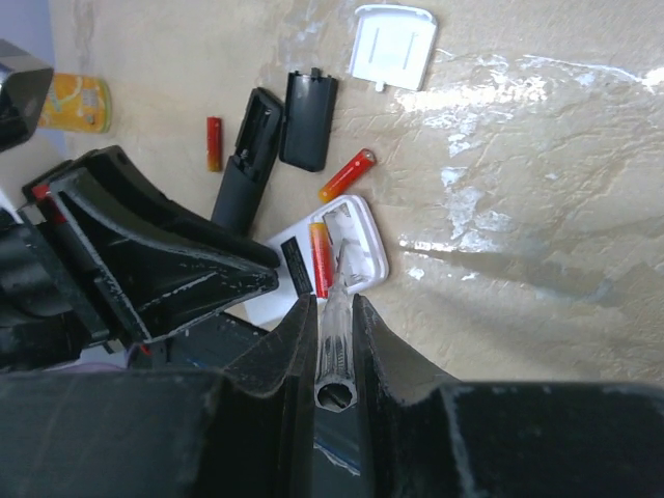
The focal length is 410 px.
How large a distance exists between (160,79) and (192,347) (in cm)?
26.2

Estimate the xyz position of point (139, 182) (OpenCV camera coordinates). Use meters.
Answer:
(-0.119, -0.044, 0.241)

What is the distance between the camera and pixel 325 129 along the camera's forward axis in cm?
24.4

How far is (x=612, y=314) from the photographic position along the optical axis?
6.32 inches

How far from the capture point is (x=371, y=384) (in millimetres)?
77

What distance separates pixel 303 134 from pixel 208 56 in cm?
13.8

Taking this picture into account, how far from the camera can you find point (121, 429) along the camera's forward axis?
32 mm

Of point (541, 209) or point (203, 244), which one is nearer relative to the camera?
point (541, 209)

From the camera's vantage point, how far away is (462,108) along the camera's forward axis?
7.50 inches

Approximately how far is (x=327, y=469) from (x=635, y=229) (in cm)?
23.9

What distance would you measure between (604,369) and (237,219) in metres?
0.248

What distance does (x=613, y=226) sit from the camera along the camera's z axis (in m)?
0.156

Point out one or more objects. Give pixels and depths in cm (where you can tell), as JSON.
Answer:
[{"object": "white cover", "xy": [392, 47], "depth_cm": 20.9}, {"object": "see-through screwdriver", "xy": [335, 353]}]

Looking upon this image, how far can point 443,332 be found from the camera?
21.5cm

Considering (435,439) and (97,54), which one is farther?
(97,54)

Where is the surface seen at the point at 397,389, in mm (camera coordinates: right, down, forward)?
(10, 22, 68)

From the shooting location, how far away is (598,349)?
0.544 feet

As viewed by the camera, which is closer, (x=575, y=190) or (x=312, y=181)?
(x=575, y=190)
